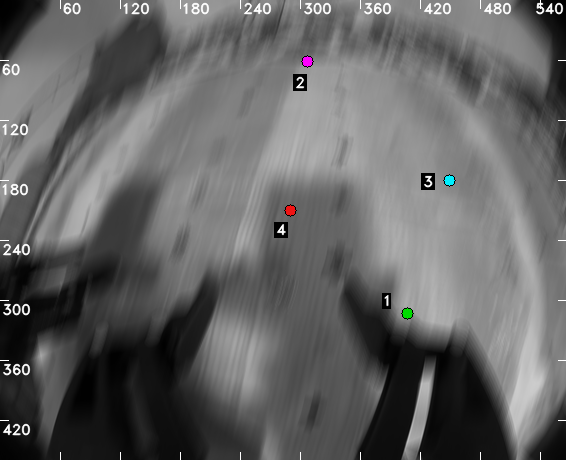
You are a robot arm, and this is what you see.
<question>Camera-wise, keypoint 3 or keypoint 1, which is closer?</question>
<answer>keypoint 1</answer>
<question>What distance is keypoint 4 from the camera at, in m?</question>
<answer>approximately 0.187 m</answer>
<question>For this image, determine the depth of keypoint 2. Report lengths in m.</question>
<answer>approximately 0.351 m</answer>
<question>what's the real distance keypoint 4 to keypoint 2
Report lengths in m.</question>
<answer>approximately 0.377 m</answer>
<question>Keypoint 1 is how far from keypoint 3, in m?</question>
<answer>approximately 0.157 m</answer>
